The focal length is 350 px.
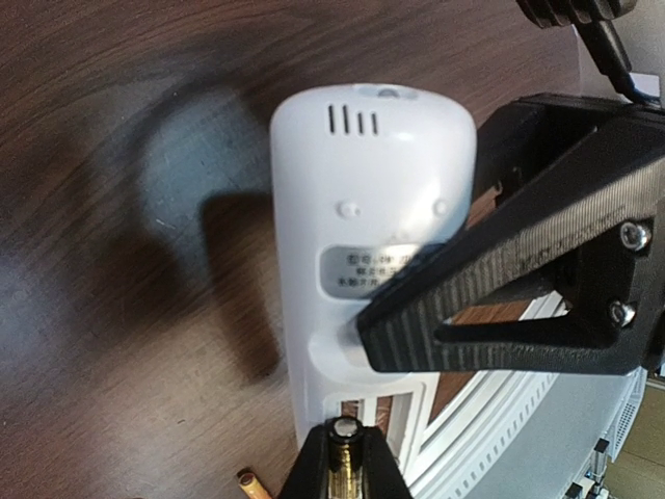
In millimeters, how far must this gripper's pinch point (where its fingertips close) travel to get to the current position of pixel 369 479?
27

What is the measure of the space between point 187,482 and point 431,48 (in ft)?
1.01

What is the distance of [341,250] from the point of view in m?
0.07

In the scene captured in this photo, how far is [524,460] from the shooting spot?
32.8 cm

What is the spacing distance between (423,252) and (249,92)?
0.424ft

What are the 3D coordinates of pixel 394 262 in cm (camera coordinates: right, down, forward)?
(1.0, 0.0, 6.8)

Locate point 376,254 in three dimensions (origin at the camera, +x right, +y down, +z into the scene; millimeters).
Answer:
(7, -1, 67)

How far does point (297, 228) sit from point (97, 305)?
11.9cm

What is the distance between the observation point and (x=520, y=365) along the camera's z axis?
0.245ft

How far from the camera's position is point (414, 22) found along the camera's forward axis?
0.19m

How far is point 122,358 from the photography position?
13.5cm

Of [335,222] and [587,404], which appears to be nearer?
[335,222]

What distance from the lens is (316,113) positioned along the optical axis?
2.38 inches

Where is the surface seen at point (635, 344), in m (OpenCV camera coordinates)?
(0.077, 0.022, 0.067)

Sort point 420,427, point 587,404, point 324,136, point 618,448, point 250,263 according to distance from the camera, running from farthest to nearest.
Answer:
point 618,448
point 587,404
point 250,263
point 420,427
point 324,136

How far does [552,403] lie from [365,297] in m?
0.40

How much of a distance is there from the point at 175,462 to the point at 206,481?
0.90 inches

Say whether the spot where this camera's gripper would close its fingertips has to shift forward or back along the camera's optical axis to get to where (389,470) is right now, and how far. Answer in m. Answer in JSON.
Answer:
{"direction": "back", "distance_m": 0.025}

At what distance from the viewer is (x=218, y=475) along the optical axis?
0.530ft

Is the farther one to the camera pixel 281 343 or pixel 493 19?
pixel 493 19

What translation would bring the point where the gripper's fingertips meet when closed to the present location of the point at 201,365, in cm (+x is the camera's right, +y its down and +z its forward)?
(-6.8, -0.2, 6.1)

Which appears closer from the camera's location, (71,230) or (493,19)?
(71,230)

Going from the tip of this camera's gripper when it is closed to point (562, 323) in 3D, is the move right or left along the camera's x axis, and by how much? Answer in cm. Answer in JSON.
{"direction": "right", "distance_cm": 5.7}

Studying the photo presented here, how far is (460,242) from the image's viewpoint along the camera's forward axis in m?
0.07

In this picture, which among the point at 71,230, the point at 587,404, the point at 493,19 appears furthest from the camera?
the point at 587,404

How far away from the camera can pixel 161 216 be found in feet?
0.46

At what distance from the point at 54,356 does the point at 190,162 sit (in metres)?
0.11
